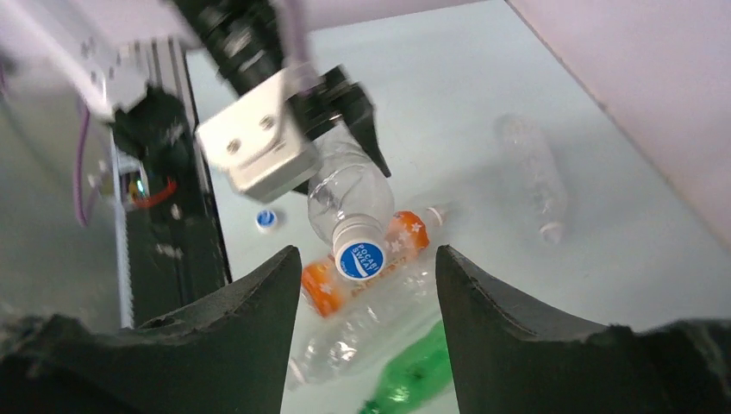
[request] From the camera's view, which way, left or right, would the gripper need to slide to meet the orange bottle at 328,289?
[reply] Left.
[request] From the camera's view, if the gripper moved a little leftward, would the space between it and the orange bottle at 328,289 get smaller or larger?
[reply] Smaller.
